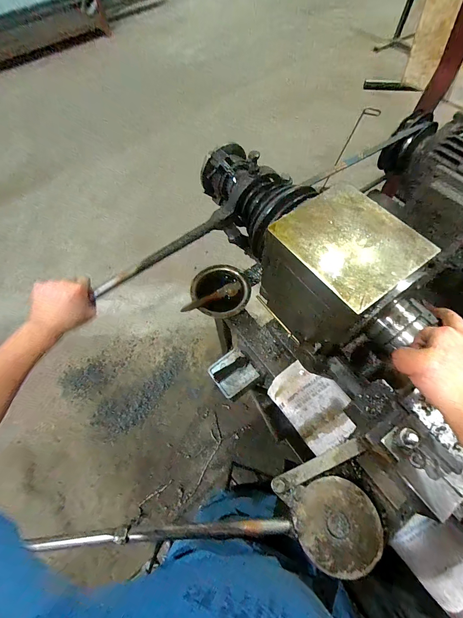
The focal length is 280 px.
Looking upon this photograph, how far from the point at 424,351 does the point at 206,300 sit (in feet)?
1.344

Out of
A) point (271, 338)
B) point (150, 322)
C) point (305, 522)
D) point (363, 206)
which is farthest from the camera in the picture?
point (150, 322)

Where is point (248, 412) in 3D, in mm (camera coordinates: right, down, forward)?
(76, 453, 1241)

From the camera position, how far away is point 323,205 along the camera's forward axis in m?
0.414

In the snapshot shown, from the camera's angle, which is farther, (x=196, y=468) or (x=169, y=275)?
(x=169, y=275)

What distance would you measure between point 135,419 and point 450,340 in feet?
4.169

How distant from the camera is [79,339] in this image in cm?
138.3

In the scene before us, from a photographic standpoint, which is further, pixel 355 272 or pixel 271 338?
pixel 271 338

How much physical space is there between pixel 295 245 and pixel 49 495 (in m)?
1.417

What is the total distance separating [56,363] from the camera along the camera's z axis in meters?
1.328

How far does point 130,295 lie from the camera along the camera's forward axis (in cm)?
152.3

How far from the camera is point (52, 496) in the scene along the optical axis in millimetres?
1155

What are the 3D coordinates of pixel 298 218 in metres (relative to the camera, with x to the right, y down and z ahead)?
(0.096, -0.130, 0.408)

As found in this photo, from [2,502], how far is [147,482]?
55.5 centimetres

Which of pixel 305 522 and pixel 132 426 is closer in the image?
pixel 305 522

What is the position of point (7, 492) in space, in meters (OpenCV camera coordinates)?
(-0.901, 0.738, 1.135)

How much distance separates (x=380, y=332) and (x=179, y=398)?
1.094 metres

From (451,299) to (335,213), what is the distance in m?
0.982

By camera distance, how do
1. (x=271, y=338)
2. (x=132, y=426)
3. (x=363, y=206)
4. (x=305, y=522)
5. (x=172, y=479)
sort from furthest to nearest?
1. (x=132, y=426)
2. (x=172, y=479)
3. (x=271, y=338)
4. (x=363, y=206)
5. (x=305, y=522)

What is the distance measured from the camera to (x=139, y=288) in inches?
60.44

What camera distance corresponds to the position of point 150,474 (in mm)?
1181

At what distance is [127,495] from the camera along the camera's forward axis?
45.61 inches

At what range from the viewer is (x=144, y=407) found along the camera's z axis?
129.1cm
